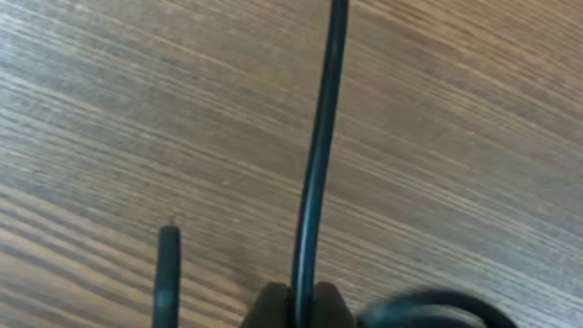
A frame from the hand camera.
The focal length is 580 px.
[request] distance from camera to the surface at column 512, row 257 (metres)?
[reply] 0.255 m.
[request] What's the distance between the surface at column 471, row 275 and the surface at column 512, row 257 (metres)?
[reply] 0.021 m.
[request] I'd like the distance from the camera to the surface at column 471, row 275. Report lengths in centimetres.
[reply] 25.1 cm.
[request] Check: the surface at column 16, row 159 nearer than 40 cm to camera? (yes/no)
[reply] Yes.
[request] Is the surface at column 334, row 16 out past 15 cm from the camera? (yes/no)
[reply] Yes.
